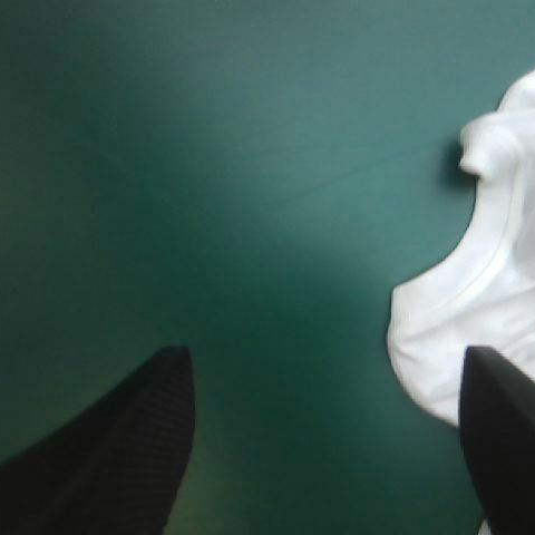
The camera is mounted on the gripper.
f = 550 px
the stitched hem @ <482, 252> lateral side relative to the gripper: Right.
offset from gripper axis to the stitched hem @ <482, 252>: Right: 3.4 inches and down: 1.7 inches.
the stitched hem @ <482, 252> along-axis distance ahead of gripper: 7.2 inches.
